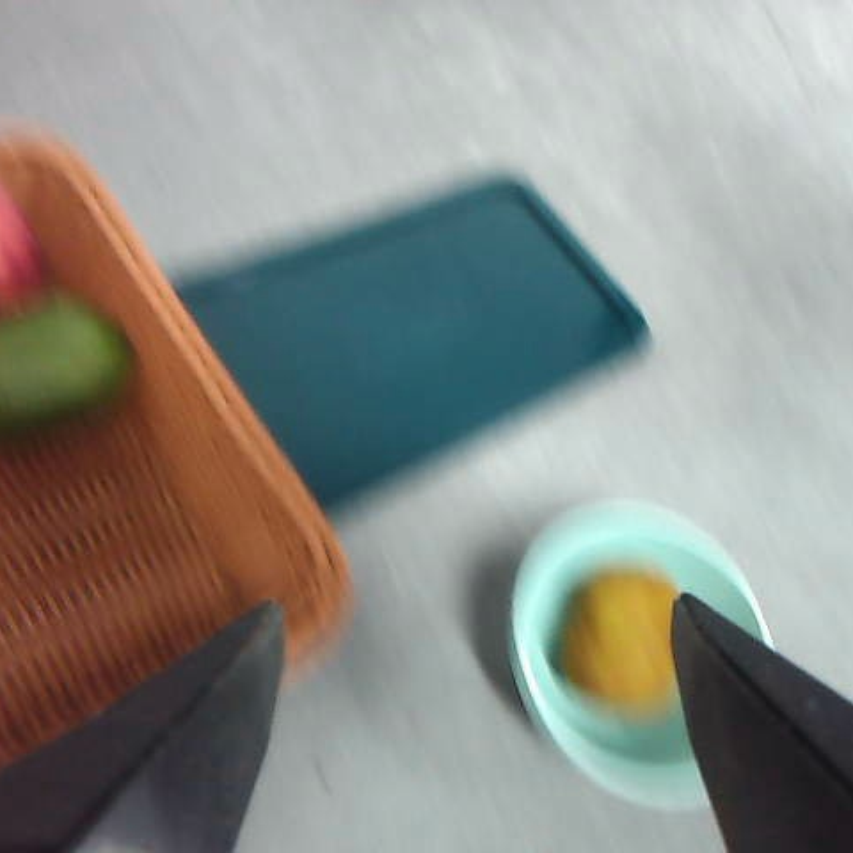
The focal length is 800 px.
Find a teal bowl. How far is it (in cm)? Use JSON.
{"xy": [638, 759], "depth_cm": 36.0}
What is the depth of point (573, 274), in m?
0.515
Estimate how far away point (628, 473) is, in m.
0.454
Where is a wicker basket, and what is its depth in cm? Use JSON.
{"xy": [70, 558], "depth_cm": 34.1}
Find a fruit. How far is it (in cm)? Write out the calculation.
Pixel: (43, 365)
Opposite edges: (3, 320), (45, 424)
Apparent span = √((45 - 3)² + (424 - 320)²) = 112 px
True span ≈ 4.5 cm
Depth = focal length × true span / apparent span = 800 × 4.5 / 112 = 32.1 cm
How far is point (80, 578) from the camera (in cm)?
33.8
